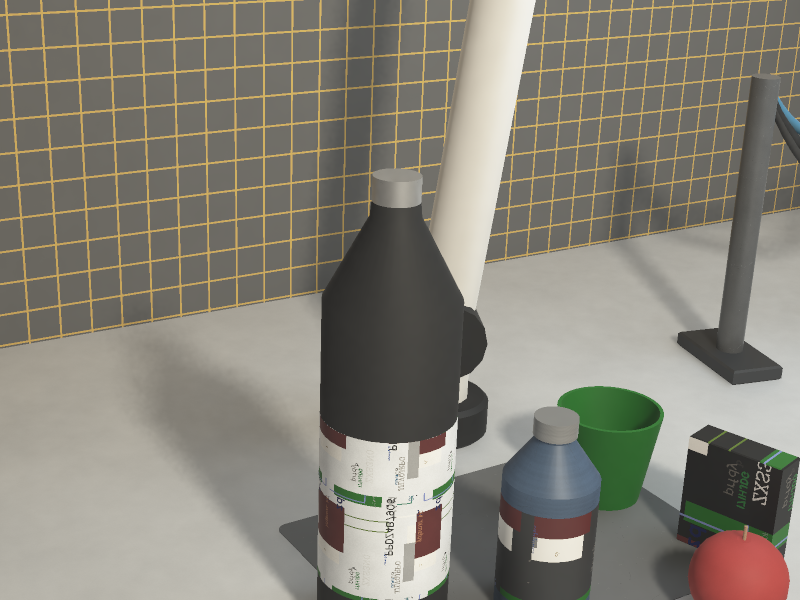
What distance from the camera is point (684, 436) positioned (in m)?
1.180

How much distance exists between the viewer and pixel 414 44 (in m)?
1.435

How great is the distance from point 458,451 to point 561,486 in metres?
0.277

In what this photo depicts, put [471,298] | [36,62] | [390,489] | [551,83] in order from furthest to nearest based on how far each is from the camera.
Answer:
1. [551,83]
2. [36,62]
3. [471,298]
4. [390,489]

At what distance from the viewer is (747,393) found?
1.269 m

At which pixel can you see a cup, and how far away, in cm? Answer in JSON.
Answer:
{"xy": [616, 448], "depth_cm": 102.1}

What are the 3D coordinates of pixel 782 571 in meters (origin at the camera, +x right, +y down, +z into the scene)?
(0.255, 0.181, 0.891)

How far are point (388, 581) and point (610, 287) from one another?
74.9 cm

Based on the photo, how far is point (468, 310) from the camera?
1.104 meters

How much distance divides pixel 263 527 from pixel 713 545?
334 millimetres

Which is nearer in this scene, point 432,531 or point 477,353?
point 432,531

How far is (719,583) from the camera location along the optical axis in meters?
0.885

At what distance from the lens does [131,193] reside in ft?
4.338

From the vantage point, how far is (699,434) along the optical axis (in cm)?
98.5

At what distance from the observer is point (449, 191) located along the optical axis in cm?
107.8

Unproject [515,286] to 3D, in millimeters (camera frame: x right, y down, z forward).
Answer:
(131, -15, 1518)

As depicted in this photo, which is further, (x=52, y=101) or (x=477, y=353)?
(x=52, y=101)

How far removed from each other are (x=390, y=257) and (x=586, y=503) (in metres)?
0.221
